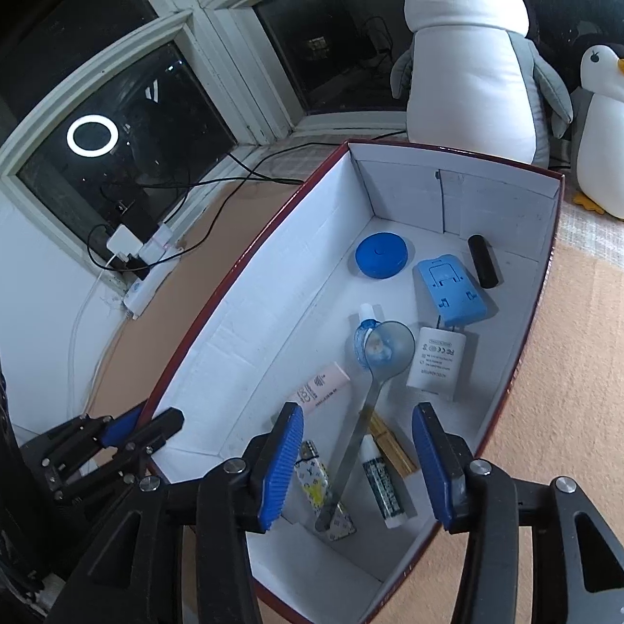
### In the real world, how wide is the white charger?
My estimate is 3.4cm.

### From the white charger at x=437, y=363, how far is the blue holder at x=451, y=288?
About 6.8cm apart.

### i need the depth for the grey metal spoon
Around 21.2cm.

